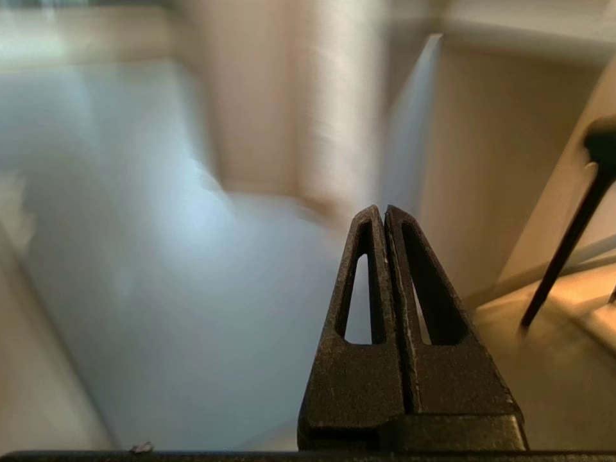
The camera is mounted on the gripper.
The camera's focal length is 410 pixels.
[request] Report the depth value at the spot at (146,133). Answer in cm. No need to be exact.
[reply] 53 cm
[request] What's the distance to the spot at (462,208) from the camera position? Answer in cm. No need to be exact.
[reply] 97 cm
[request] Say the depth of the spot at (219,342). Answer in cm. No need to be exact.
[reply] 74 cm
[request] What's the depth of the spot at (132,54) in this frame? Answer in cm. No need to be exact.
[reply] 49 cm
[request] Range to the spot at (583,118)? Answer in cm. No need to be exact.
[reply] 101 cm
[request] please estimate depth for the spot at (525,153)
Answer in cm. No need to be exact.
[reply] 98 cm
